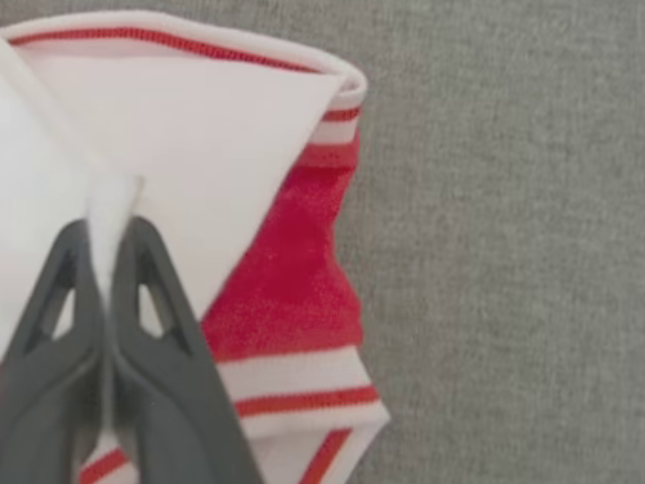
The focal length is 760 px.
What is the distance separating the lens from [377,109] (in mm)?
179

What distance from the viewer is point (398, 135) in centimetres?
17.9

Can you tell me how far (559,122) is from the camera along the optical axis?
0.188 metres

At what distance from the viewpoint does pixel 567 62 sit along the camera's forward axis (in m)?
0.192

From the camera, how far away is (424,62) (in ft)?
0.604

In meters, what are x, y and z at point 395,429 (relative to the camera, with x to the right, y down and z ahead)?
(0.014, 0.039, 0.166)

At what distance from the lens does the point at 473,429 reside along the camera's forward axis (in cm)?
16.9

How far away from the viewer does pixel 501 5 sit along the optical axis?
192 millimetres

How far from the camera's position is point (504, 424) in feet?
0.561

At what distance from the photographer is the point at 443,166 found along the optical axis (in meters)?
0.179
